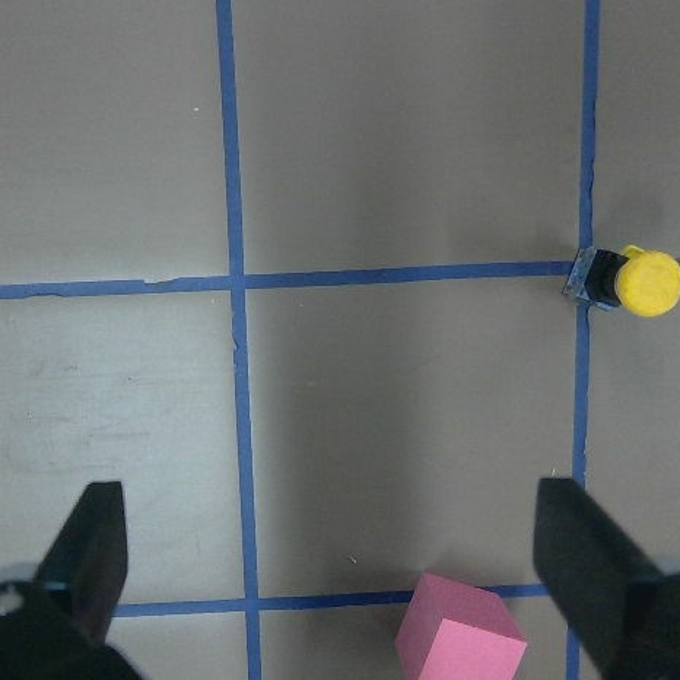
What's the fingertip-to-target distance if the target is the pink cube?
34.4 centimetres
